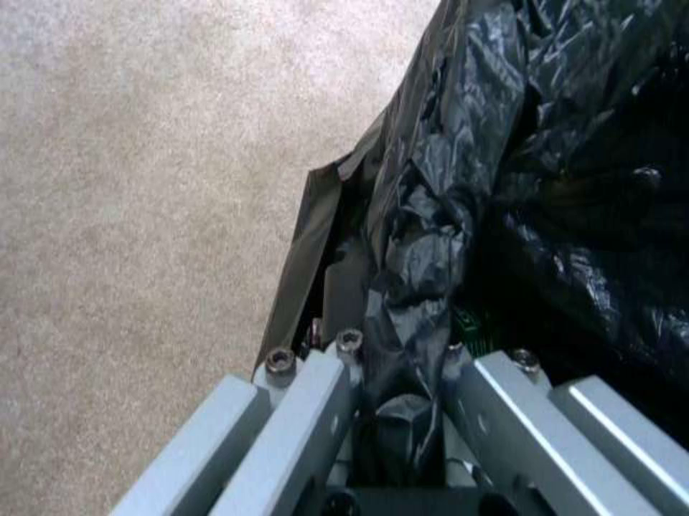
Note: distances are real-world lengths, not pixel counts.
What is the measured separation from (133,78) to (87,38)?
8.4 centimetres

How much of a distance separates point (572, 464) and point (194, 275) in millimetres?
406

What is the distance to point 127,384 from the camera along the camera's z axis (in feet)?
1.117

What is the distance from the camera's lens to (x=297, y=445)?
79mm

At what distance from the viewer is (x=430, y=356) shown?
0.109 metres

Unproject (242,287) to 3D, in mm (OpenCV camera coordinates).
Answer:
(-126, 30, 424)

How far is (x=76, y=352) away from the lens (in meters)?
0.337

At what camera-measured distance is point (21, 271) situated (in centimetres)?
35.1

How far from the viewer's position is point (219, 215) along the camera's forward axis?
45.6 centimetres

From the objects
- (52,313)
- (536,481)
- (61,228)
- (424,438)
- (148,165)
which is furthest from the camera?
(148,165)

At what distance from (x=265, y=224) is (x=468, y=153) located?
0.389m

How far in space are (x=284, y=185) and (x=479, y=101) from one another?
0.424 m

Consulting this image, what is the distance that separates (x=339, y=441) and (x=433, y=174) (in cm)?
7.0

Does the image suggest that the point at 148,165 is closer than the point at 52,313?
No

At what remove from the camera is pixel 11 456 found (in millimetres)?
291

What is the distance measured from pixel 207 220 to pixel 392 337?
1.283 ft

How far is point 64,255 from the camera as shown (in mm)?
371

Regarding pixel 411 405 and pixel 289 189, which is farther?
pixel 289 189

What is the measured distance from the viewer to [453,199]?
0.113 m

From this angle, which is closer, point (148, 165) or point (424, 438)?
point (424, 438)

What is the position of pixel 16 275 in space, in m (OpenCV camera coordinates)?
(-0.335, 0.017, 0.349)

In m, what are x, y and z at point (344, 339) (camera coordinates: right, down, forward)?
(0.000, 0.022, 0.122)

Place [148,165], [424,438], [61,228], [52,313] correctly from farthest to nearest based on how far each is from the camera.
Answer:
[148,165]
[61,228]
[52,313]
[424,438]
